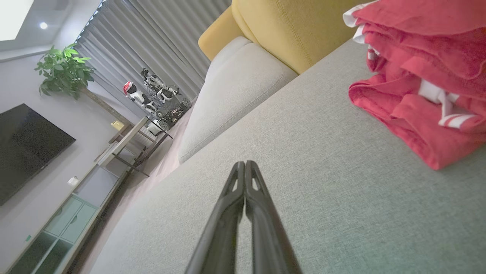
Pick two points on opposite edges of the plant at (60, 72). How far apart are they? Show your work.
Actual size ≈ 72.4 cm
Opposite edges: (41, 74), (93, 69)
Apparent size = √((93 − 41)² + (74 − 69)²) = 52 px
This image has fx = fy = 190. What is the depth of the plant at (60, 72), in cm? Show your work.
Distance from the camera = focal length × actual size / apparent size = 190 × 72.4 / 52 = 264.5 cm
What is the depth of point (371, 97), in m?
0.212
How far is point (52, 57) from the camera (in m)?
2.619
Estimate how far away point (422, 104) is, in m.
0.159
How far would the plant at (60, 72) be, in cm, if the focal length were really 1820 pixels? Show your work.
Distance from the camera = focal length × actual size / apparent size = 1820 × 72.4 / 52 = 2534.0 cm
